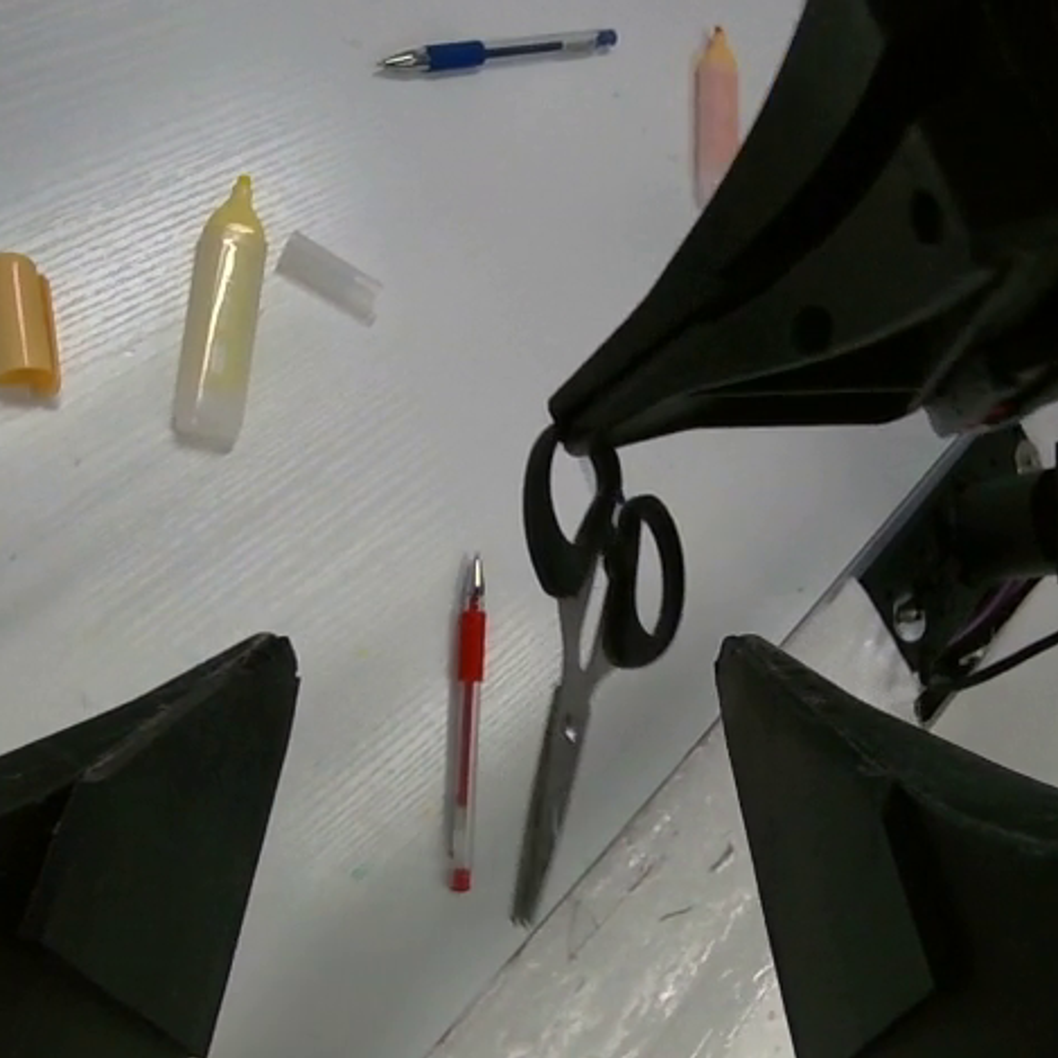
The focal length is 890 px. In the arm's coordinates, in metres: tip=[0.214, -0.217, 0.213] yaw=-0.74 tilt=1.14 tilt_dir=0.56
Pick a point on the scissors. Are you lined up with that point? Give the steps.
Scissors: pixel (607, 535)
Spot straight below the gripper: (242, 685)
Error right in the image ≈ 0.046 m
Error up in the image ≈ 0.030 m
Image right, in the arm's axes = (cos(yaw), sin(yaw)) = (cos(-0.74), sin(-0.74)) = (0.738, -0.674)
Image up, in the arm's axes = (-sin(yaw), cos(yaw)) = (0.674, 0.738)
Move = error right · image right + error up · image up = 0.046 · (0.738, -0.674) + 0.030 · (0.674, 0.738) = (0.054, -0.009) m
New position = tip + move = (0.214, -0.217) + (0.054, -0.009) = (0.268, -0.226) m
Distance to move = √(0.054² + (-0.009)²) = 0.055 m
Lined up (within 0.02 m)? 0.055 ≥ 0.02, so no
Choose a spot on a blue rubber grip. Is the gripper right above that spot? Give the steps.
Blue rubber grip: pixel (456, 55)
Spot straight below the gripper: (242, 685)
Error right in the image ≈ 0.074 m
Error up in the image ≈ 0.278 m
Image right, in the arm's axes = (cos(yaw), sin(yaw)) = (cos(-0.74), sin(-0.74)) = (0.738, -0.674)
Image up, in the arm's axes = (-sin(yaw), cos(yaw)) = (0.674, 0.738)
Move = error right · image right + error up · image up = 0.074 · (0.738, -0.674) + 0.278 · (0.674, 0.738) = (0.242, 0.155) m
New position = tip + move = (0.214, -0.217) + (0.242, 0.155) = (0.456, -0.062) m
Distance to move = √(0.242² + 0.155²) = 0.287 m
Lined up (within 0.02 m)? 0.287 ≥ 0.02, so no
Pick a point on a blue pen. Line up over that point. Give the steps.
Blue pen: pixel (583, 43)
Spot straight below the gripper: (242, 685)
Error right in the image ≈ 0.145 m
Error up in the image ≈ 0.315 m
Image right, in the arm's axes = (cos(yaw), sin(yaw)) = (cos(-0.74), sin(-0.74)) = (0.738, -0.674)
Image up, in the arm's axes = (-sin(yaw), cos(yaw)) = (0.674, 0.738)
Move = error right · image right + error up · image up = 0.145 · (0.738, -0.674) + 0.315 · (0.674, 0.738) = (0.319, 0.135) m
New position = tip + move = (0.214, -0.217) + (0.319, 0.135) = (0.533, -0.082) m
Distance to move = √(0.319² + 0.135²) = 0.346 m
Already lined up (within 0.02 m)? 0.346 ≥ 0.02, so no
